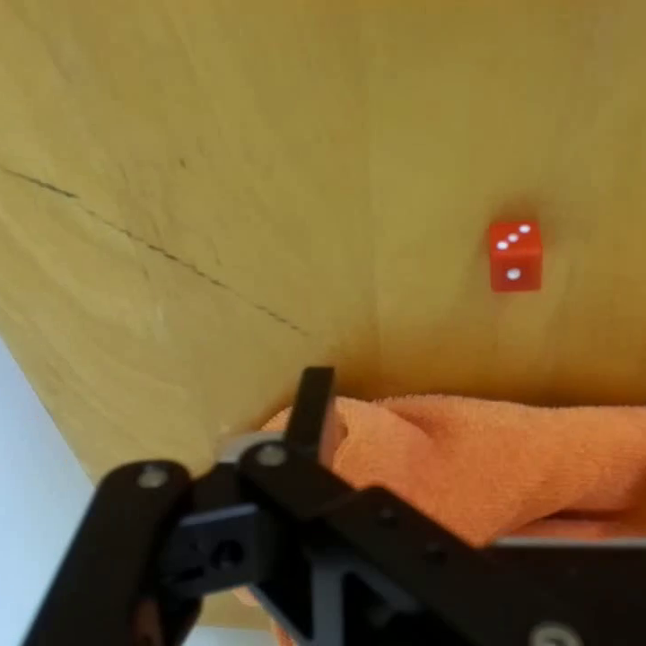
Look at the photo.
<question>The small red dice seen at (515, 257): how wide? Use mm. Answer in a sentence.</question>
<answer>The breadth of the small red dice seen at (515, 257) is about 16 millimeters.</answer>
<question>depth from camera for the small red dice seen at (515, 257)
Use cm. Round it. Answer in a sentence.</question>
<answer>The estimated depth of the small red dice seen at (515, 257) from the camera is 20 centimeters.</answer>
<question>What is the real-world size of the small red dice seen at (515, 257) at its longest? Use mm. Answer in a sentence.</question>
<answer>The actual length of the small red dice seen at (515, 257) is close to 23 millimeters.</answer>
